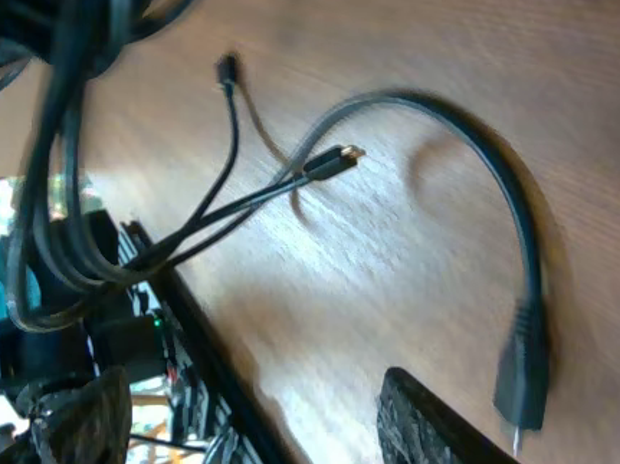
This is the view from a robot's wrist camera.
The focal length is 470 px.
nearer the camera? the spot at pixel (350, 214) or the spot at pixel (461, 204)
Return JSON. Answer: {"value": "spot at pixel (461, 204)"}
Compute the depth of the spot at pixel (577, 387) in camera coordinates. Use mm. A rough figure will do. Return JSON. Answer: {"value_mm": 171}
distance from camera to the spot at pixel (265, 94), in mm? A rough figure will do. Return JSON. Answer: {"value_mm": 303}
Is the spot at pixel (328, 359) farther from the camera than the spot at pixel (130, 160), or is it the other way around? Return JSON. Answer: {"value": "spot at pixel (130, 160)"}
